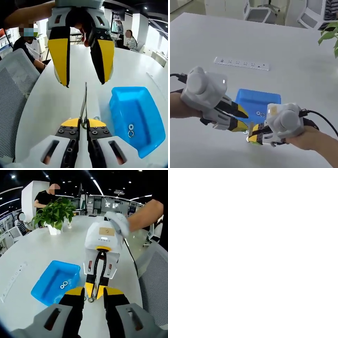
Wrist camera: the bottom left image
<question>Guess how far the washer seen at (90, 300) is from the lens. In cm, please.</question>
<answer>19.6 cm</answer>
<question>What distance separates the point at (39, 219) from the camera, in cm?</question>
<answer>46.7 cm</answer>
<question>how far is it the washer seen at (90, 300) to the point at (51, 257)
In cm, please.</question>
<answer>29.9 cm</answer>
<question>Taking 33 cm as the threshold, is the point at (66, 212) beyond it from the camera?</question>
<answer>yes</answer>
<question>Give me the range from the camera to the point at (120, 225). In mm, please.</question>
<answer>107 mm</answer>
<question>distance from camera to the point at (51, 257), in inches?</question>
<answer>15.0 in</answer>
